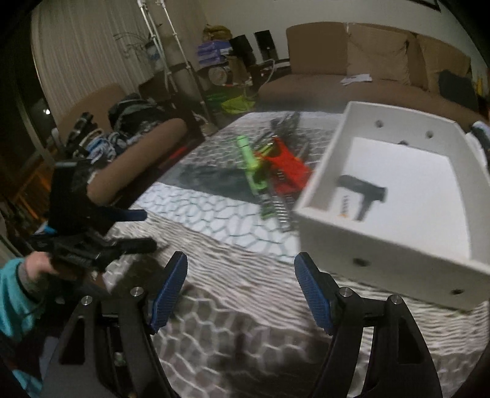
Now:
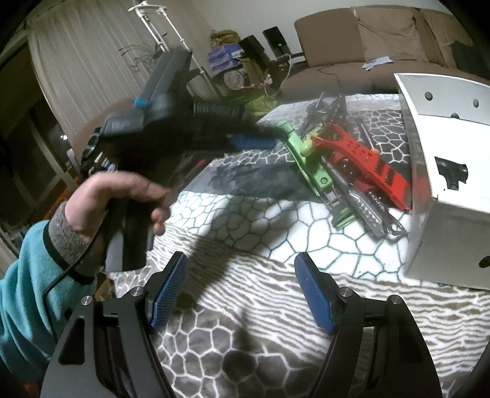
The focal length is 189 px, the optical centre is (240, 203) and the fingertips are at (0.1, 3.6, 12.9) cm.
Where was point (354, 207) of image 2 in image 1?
[275, 208]
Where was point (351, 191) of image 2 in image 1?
[275, 196]
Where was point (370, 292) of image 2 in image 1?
[272, 267]
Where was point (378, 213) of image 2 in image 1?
[289, 214]
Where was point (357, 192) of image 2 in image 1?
[279, 198]
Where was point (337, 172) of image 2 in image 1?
[271, 181]
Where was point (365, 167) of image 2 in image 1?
[293, 178]
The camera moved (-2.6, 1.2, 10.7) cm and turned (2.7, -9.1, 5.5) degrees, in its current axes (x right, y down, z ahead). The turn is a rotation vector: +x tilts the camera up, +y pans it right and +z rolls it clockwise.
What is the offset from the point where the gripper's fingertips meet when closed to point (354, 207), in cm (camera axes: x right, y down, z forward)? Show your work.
Match in image 1: (275, 208)
Lens distortion: too large to triangulate
Depth by eye ≈ 18.9 cm
Right of the camera ≈ 13.1 cm
Down from the camera ≈ 0.4 cm
Offset = (right, down, depth) - fingertips = (13.1, 0.4, 18.9) - (0.1, 3.6, 12.9) = (13.0, -3.2, 6.0) cm
Between the fingers? no
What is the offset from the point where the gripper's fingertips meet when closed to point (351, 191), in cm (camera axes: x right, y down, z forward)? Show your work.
Match in image 1: (275, 196)
Lens distortion: too large to triangulate
Depth by eye ≈ 19.8 cm
Right of the camera ≈ 13.2 cm
Down from the camera ≈ -1.5 cm
Offset = (right, down, depth) - fingertips = (13.2, -1.5, 19.8) - (0.1, 3.6, 12.9) = (13.1, -5.1, 6.9) cm
Between the fingers? no
